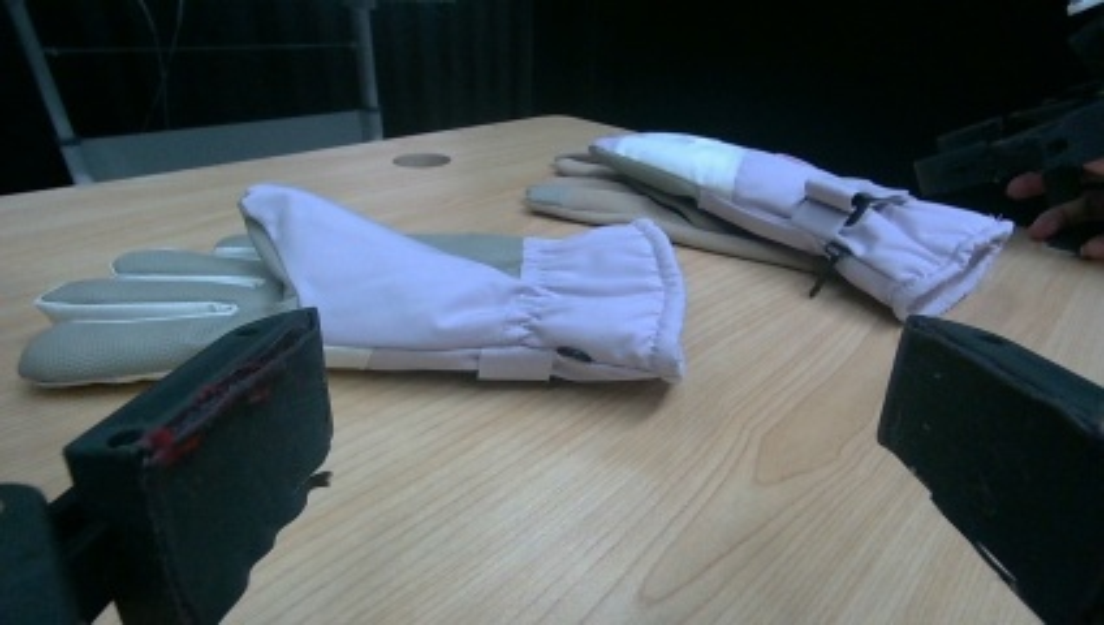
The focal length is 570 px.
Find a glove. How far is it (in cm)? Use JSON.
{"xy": [915, 248], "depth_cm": 27.0}
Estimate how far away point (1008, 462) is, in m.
0.07
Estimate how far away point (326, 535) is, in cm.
15.5
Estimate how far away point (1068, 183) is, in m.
0.34
